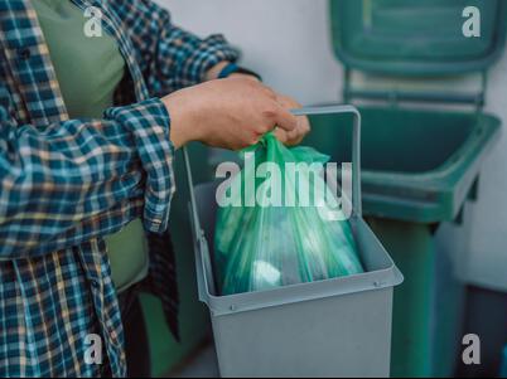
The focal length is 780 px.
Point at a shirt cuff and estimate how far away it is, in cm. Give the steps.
Location: (151, 156)
Opposite edges: (141, 102), (164, 229)
Apparent size = √((164 - 141)² + (229 - 102)²) = 129 px
Physical size ≈ 14.1 cm
Depth = focal length · physical size / apparent size = 780 · 14.1 / 129 = 85.3 cm
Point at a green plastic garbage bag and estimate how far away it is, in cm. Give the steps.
Location: (280, 223)
Opposite edges: (273, 134), (276, 286)
Apparent size = √((276 - 273)² + (286 - 134)²) = 152 px
Physical size ≈ 19.2 cm
Depth = focal length · physical size / apparent size = 780 · 19.2 / 152 = 98.5 cm
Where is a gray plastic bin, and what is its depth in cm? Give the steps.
Location: (303, 307)
Opposite edges: (194, 247), (389, 348)
Apparent size = √((389 - 194)² + (348 - 247)²) = 220 px
Physical size ≈ 25.4 cm
Depth = focal length · physical size / apparent size = 780 · 25.4 / 220 = 90.1 cm
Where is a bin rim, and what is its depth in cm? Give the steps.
Location: (286, 291)
Opposite edges: (198, 286), (402, 281)
Apparent size = √((402 - 198)² + (286 - 281)²) = 204 px
Physical size ≈ 23.1 cm
Depth = focal length · physical size / apparent size = 780 · 23.1 / 204 = 88.3 cm
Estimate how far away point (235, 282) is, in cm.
98.5
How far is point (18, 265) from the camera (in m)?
0.867
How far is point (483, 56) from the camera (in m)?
1.401
